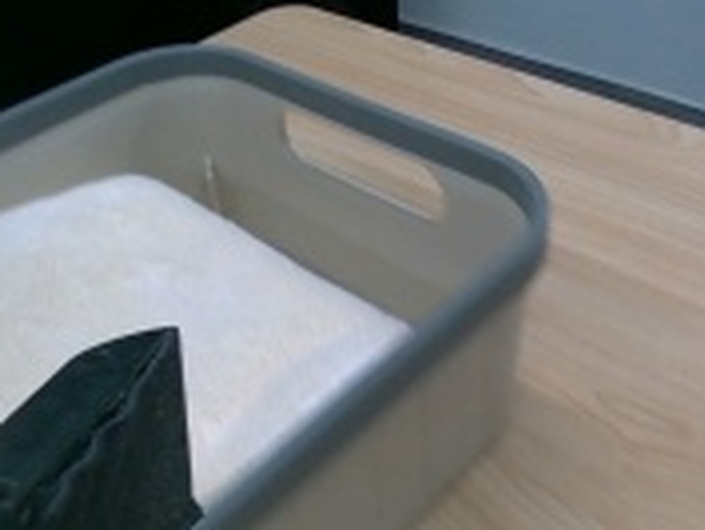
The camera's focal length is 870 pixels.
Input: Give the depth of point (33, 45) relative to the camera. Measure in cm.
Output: 115 centimetres
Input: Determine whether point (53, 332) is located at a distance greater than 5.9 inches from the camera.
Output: yes
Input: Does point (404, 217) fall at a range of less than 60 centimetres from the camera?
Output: yes
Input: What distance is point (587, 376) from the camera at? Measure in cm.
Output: 31 centimetres
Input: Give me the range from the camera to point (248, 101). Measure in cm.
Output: 34 centimetres
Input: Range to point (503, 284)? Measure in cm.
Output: 23 centimetres
